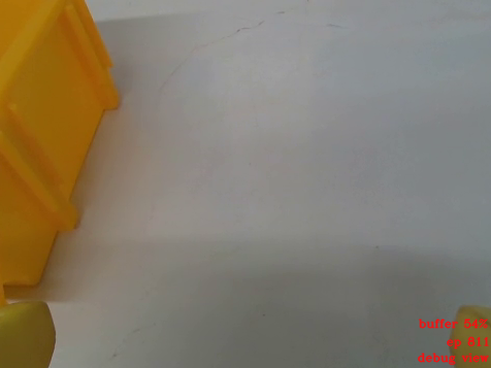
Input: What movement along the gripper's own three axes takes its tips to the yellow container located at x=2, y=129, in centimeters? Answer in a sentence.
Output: Relative to the gripper's fingertips, the yellow container located at x=2, y=129 is positioned 9.5 cm to the left, 2.1 cm up and 7.4 cm forward.
